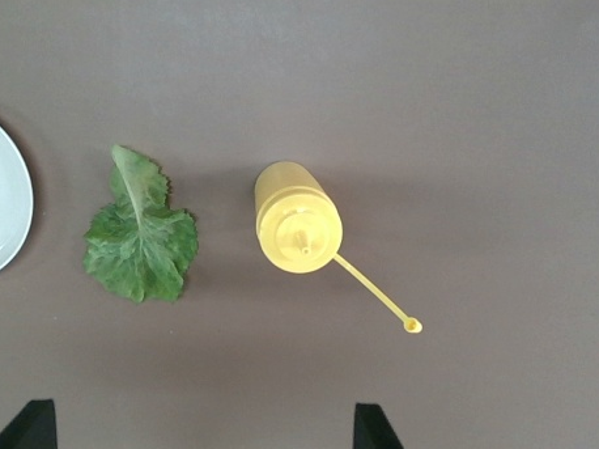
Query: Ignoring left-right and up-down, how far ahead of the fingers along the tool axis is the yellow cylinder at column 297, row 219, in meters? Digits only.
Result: 0.205
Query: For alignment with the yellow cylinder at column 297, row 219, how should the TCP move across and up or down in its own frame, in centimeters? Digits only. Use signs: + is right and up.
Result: 5.1, 4.5
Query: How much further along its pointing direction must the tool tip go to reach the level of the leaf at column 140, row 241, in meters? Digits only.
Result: 0.366
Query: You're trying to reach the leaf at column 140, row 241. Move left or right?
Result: left
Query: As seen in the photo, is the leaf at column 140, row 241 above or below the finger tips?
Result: above
